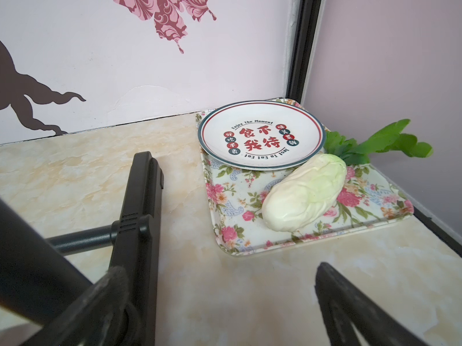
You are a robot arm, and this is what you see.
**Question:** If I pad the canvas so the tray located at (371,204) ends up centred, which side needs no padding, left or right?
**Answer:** left

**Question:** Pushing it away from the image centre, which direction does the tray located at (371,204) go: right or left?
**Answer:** right

